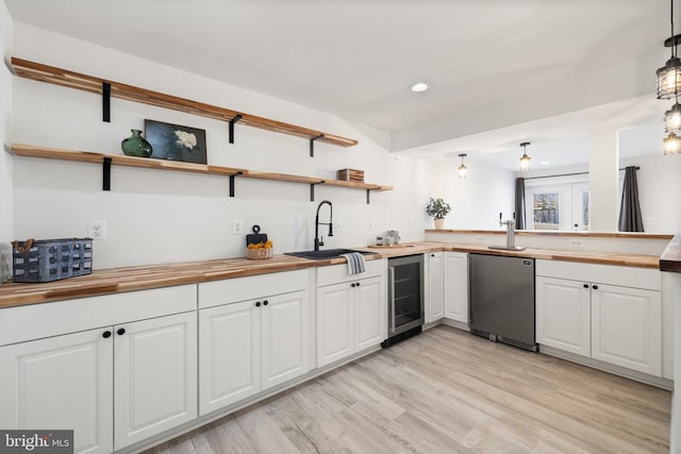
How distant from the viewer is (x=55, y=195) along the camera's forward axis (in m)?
1.75

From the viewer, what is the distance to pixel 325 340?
2289 mm

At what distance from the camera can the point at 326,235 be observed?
305 cm

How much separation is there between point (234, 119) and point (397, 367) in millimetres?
2446

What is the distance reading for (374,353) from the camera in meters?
2.72

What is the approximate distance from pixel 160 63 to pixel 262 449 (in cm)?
260

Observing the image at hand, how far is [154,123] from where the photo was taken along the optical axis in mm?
2051

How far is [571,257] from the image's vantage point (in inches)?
96.7

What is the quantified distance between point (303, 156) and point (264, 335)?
5.61 feet

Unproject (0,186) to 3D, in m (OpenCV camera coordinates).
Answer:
(-1.73, -0.21, 1.50)

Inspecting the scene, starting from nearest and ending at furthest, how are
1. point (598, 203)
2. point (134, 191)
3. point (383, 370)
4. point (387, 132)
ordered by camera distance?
point (134, 191), point (383, 370), point (598, 203), point (387, 132)

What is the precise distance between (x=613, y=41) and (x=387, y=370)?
281 cm

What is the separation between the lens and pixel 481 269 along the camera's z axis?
303 centimetres

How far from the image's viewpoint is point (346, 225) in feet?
10.7

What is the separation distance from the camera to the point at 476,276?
3.07 metres

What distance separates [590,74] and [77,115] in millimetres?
3656

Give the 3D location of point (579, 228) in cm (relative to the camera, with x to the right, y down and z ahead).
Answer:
(539, 2, 663)

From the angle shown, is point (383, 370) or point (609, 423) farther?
point (383, 370)

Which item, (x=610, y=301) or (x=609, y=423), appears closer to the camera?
(x=609, y=423)

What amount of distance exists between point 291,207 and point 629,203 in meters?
6.66

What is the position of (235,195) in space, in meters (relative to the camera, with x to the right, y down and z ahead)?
(-0.87, -0.26, 2.43)

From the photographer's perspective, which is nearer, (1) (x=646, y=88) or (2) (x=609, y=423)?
(2) (x=609, y=423)

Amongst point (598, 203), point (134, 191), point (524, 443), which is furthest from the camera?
point (598, 203)
